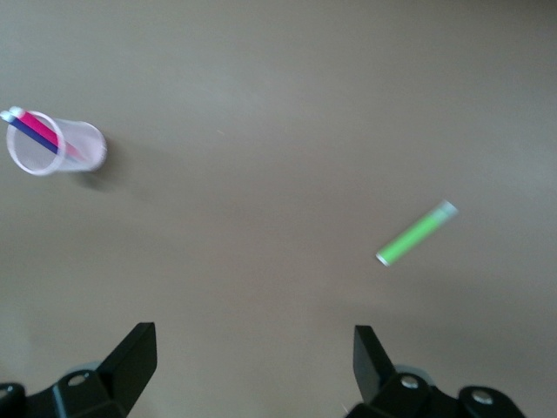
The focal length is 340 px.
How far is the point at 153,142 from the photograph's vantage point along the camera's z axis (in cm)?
55.9

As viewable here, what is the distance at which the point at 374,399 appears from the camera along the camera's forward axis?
9.8 centimetres

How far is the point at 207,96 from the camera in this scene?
53.4 cm

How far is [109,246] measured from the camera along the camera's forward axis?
0.598 metres

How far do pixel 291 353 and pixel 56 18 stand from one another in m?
0.687

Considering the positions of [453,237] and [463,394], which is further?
[453,237]

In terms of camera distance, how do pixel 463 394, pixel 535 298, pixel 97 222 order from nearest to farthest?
1. pixel 463 394
2. pixel 535 298
3. pixel 97 222

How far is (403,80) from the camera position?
1.590 ft

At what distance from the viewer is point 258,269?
55.8 centimetres

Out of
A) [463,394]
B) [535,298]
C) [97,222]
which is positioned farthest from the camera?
[97,222]

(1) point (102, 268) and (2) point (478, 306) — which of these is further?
(1) point (102, 268)

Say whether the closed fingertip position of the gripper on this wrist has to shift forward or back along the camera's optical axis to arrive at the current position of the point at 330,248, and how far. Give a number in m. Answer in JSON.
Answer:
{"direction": "forward", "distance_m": 0.370}

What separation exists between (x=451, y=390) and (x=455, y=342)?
82 mm

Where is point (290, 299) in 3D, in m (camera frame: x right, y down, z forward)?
(0.016, 0.146, 0.556)

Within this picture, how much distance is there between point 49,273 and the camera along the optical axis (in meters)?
0.627

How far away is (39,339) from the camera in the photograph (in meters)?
0.649

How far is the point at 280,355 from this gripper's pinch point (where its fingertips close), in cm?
45.0

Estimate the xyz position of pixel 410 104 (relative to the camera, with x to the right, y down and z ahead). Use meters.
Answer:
(0.189, -0.153, 0.488)

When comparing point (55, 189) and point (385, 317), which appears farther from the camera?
point (55, 189)

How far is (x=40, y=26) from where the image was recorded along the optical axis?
56.5 cm

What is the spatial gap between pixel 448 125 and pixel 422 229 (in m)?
0.154

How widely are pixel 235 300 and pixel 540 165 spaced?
0.504 meters

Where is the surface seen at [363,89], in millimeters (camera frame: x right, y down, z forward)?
(122, -179, 495)

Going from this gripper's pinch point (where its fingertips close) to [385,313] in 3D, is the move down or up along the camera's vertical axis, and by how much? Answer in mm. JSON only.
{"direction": "down", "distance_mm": 103}

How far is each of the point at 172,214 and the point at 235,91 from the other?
22.7cm

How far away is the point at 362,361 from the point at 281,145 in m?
0.426

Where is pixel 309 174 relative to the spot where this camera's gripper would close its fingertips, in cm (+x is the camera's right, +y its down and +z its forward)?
(5.5, -11.5, 36.0)
